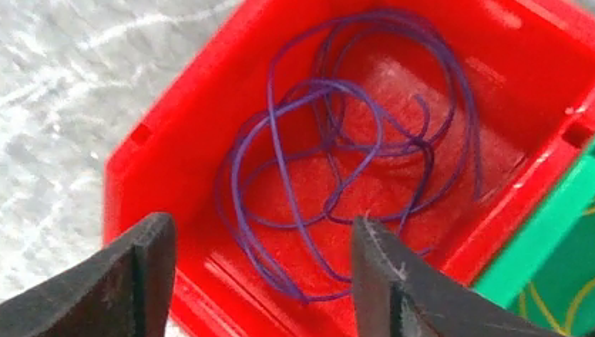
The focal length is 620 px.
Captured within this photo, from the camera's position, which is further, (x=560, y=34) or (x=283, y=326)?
(x=283, y=326)

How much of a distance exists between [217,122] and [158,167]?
0.097ft

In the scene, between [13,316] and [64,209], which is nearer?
[13,316]

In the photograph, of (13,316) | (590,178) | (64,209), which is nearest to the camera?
(13,316)

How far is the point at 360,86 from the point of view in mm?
285

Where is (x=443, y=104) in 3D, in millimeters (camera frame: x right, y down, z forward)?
(65, -29, 277)

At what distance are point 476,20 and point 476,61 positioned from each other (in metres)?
0.037

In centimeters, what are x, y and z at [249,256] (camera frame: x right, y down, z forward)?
(-2.2, 3.9, 27.8)

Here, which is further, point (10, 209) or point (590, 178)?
point (10, 209)

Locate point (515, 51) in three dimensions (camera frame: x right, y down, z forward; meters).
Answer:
(0.082, -0.044, 0.232)

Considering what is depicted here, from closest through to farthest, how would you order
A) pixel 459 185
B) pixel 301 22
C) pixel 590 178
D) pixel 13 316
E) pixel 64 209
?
pixel 13 316
pixel 590 178
pixel 301 22
pixel 459 185
pixel 64 209

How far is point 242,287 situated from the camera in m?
0.283

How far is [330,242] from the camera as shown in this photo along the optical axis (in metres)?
0.277

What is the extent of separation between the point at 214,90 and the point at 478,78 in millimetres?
121

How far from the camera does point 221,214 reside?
0.285 meters

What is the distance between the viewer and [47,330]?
7.8 centimetres

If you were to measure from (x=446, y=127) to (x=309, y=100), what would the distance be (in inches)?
2.47

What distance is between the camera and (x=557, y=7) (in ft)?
0.651

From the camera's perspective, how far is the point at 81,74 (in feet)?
1.032

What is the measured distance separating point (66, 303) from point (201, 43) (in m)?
0.232

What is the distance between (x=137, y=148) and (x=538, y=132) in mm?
167

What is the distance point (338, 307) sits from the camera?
273 millimetres

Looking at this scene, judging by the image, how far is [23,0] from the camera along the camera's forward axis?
0.328 metres
